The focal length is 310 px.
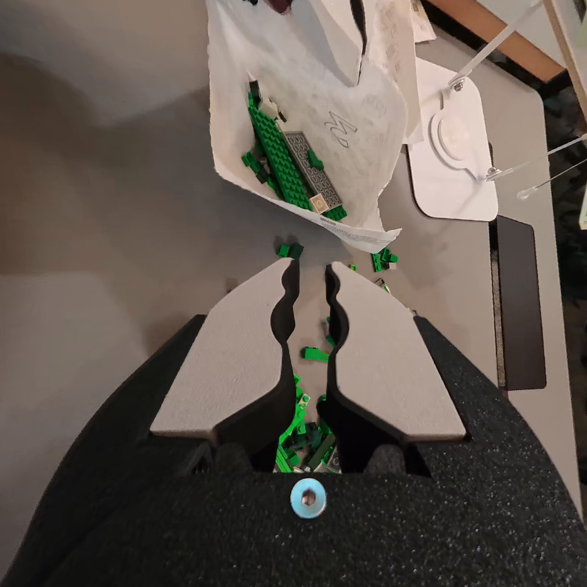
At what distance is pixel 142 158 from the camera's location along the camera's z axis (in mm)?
259

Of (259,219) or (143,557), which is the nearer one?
(143,557)

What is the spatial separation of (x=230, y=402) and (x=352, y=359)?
0.032m

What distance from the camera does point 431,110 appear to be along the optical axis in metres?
0.403

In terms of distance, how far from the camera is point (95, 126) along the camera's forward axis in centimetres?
24.9

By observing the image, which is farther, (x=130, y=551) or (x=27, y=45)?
(x=27, y=45)

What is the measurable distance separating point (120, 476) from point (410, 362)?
0.217ft

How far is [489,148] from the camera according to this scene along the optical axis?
0.448 meters

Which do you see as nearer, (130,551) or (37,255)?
(130,551)

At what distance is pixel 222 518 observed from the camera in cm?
4.8

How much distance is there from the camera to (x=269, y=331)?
0.089 meters

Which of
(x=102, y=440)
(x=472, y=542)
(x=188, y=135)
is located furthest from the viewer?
(x=188, y=135)

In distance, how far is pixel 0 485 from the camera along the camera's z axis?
8.13 inches

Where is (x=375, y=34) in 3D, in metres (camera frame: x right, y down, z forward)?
(0.106, -0.327, 0.374)

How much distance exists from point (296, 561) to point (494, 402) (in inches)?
2.07

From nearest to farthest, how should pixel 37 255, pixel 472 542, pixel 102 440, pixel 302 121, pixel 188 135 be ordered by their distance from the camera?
pixel 472 542, pixel 102 440, pixel 37 255, pixel 302 121, pixel 188 135

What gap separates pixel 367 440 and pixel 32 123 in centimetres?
30.7

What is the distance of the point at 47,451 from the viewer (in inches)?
8.53

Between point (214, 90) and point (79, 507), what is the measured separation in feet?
0.666

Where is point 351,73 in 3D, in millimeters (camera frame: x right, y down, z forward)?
(34, -125, 170)

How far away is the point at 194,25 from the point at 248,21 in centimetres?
15.8

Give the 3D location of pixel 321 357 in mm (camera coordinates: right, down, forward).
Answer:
(29, 61, 294)

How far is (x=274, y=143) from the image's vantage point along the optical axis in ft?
0.843
